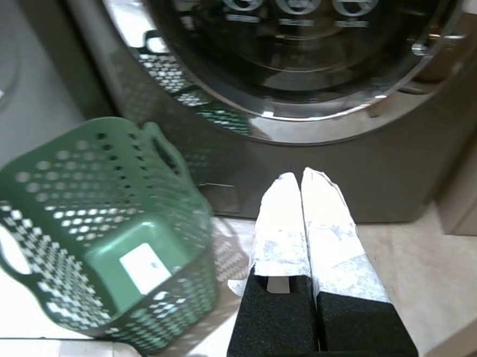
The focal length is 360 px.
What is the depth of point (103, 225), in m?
0.825
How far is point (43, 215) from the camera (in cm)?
70.2
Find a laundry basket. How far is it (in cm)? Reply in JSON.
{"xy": [100, 228], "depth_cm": 82.3}
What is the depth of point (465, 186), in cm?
76.3
